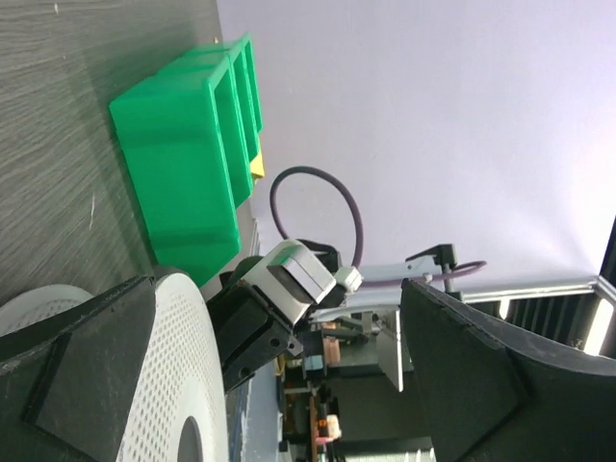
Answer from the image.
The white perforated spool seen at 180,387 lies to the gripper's left.
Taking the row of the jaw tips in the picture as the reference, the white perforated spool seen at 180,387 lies below it.
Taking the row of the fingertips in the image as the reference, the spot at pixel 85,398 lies below it.
